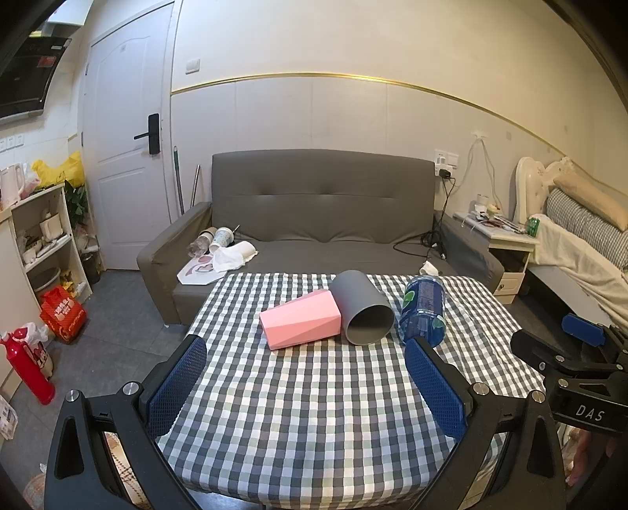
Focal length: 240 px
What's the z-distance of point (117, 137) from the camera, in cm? Roughly 103.9 centimetres.
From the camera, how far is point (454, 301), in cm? Roughly 38.7 centimetres.
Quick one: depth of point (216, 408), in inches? Roughly 8.7 inches.
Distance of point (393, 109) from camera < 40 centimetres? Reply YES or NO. NO.
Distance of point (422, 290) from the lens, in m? Roughly 0.319 metres.
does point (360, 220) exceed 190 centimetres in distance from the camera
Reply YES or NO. NO.
